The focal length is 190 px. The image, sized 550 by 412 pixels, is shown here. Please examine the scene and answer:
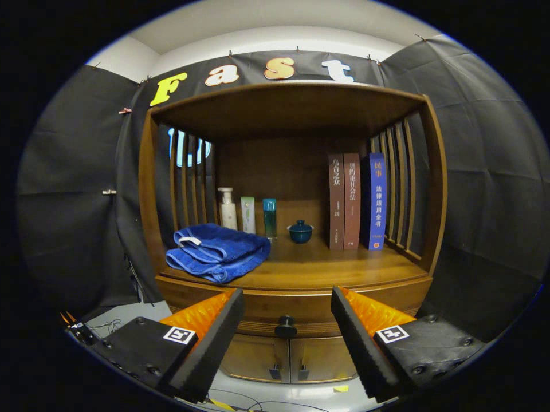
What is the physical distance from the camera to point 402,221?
0.374m

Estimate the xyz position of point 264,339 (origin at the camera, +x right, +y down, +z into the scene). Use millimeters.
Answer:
(-26, 279, 258)

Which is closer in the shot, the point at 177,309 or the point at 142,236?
the point at 177,309

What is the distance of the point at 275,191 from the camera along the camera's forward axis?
0.615m

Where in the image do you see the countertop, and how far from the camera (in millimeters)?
[330,260], 377 millimeters

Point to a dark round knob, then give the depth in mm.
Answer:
[285,327], 228 mm

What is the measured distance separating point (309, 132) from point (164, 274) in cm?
57.2

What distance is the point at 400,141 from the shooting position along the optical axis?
360mm

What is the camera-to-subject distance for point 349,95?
0.267m

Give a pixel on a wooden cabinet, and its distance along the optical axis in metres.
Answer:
(433, 189), 0.238 metres

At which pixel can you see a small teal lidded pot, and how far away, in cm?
(300, 232), 48.4 cm

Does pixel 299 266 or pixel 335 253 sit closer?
pixel 299 266

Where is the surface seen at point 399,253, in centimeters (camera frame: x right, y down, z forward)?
(28.7, 12.6, 35.4)

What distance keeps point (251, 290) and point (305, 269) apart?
121mm

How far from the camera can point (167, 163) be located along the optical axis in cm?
97.9

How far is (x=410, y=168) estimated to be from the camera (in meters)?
0.317

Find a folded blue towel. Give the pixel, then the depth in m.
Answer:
[219, 250], 0.330 m

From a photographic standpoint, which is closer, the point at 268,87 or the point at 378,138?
the point at 268,87

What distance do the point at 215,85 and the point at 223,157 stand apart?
34.05 inches

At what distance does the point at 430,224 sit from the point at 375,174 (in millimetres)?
195

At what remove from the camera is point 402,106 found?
26.2 cm

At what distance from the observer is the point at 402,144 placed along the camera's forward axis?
0.369m
